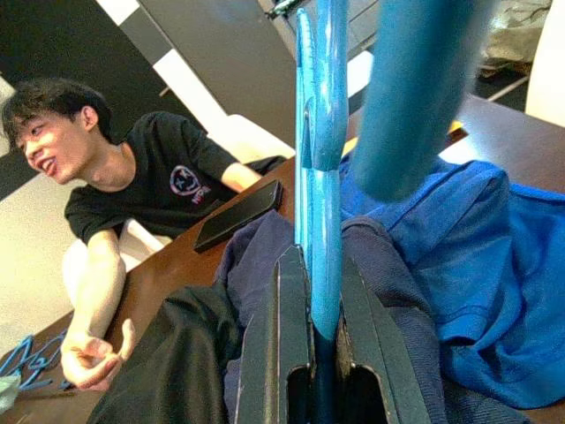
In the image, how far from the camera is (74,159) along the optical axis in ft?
2.631

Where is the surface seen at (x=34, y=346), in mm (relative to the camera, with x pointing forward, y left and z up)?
(800, 539, -316)

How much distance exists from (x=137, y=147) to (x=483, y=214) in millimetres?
828

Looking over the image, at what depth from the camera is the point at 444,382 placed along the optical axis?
0.605 ft

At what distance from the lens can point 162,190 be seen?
35.60 inches

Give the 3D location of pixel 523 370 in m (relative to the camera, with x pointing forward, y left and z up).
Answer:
(0.170, -0.120, -0.080)

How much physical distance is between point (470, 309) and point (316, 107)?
172 mm

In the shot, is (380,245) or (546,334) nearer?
(546,334)

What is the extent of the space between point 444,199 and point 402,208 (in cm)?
3.0

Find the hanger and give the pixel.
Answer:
(318, 177)

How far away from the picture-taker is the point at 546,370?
0.168 meters

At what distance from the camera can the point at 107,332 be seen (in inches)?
24.34

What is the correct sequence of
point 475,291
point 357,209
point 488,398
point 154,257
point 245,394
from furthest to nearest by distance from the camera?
point 154,257 → point 357,209 → point 475,291 → point 488,398 → point 245,394

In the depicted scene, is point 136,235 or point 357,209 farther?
point 136,235

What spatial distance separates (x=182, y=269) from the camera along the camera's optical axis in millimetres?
607

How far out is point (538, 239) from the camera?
210 millimetres

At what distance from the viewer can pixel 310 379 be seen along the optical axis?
0.065 metres

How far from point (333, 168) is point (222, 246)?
0.511m
